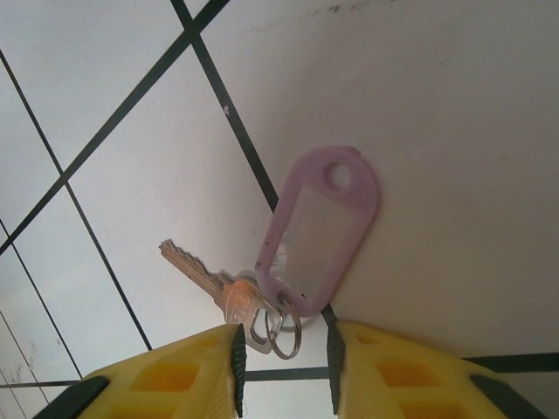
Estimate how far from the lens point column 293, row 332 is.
That's 0.101m.
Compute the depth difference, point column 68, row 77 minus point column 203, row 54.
Around 0.036m deeper.
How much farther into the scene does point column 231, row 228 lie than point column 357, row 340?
About 0.024m.
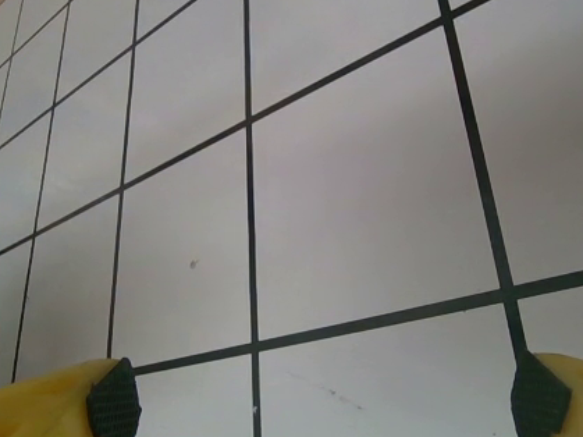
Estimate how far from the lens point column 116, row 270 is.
That's 0.292m.
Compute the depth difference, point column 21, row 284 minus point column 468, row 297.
Around 0.201m deeper.
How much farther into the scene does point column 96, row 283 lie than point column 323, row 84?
About 0.077m.
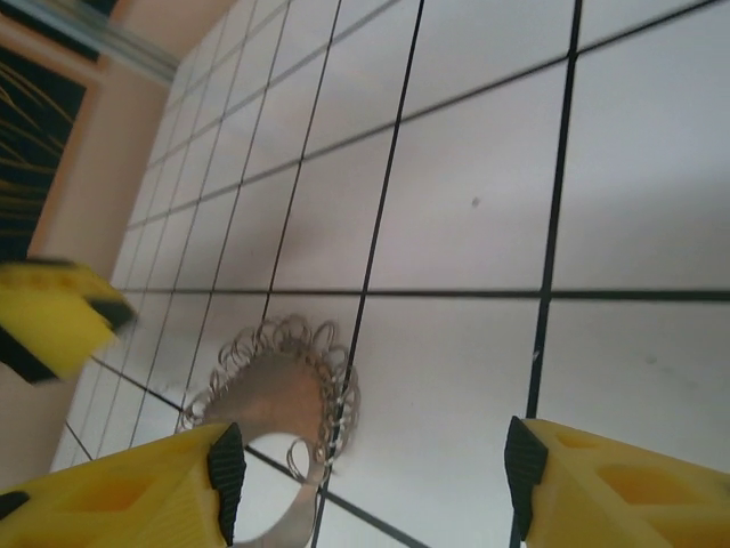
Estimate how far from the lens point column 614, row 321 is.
That's 0.142m.
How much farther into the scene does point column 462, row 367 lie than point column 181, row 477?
About 0.112m.
